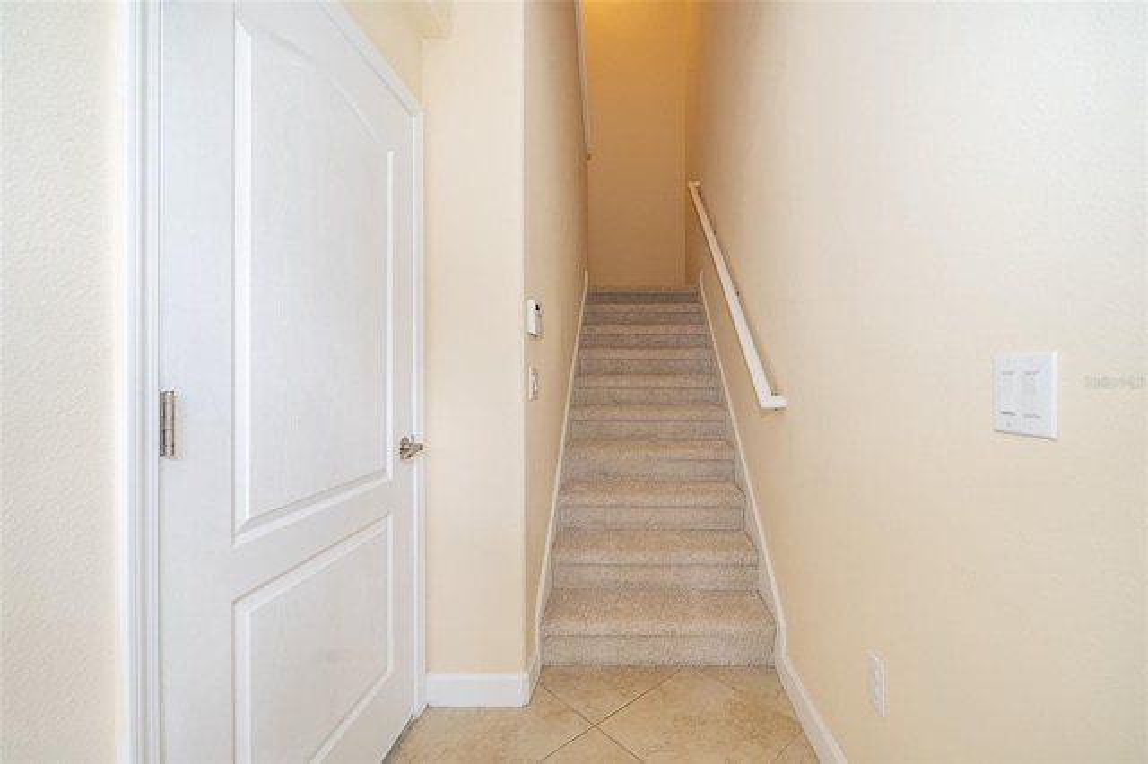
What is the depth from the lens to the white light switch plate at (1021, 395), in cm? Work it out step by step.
Opposite edges: (1025, 353), (1025, 435)
Actual size across the line of sight ≈ 12.0 cm
Size in pixels = 435 − 353 = 82 px
Focal length ≈ 490 px
Depth = focal length × actual size ÷ size in pixels = 490 × 12.0 ÷ 82 = 71.7 cm
